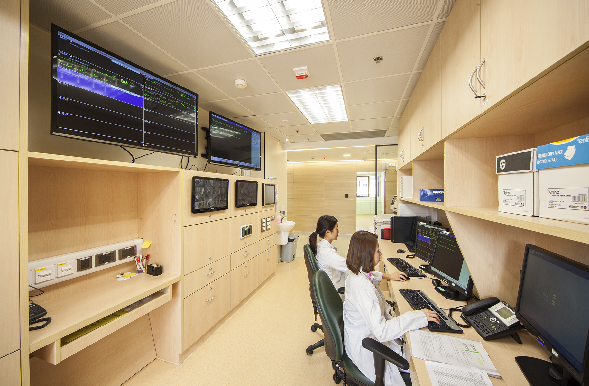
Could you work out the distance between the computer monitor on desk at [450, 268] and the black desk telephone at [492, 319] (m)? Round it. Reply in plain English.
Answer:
The computer monitor on desk at [450, 268] and the black desk telephone at [492, 319] are 0.35 m apart.
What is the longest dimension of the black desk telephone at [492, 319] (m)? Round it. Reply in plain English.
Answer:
Taking its longest dimension, the black desk telephone at [492, 319] measures about 0.24 m.
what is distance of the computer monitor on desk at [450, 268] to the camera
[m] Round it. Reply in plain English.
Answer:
The computer monitor on desk at [450, 268] appears at a camera distance of 1.32 m.
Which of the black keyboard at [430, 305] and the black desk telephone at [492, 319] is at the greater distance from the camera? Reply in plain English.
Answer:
Comparing how far the black keyboard at [430, 305] and the black desk telephone at [492, 319] are from the camera, the farther is the black keyboard.
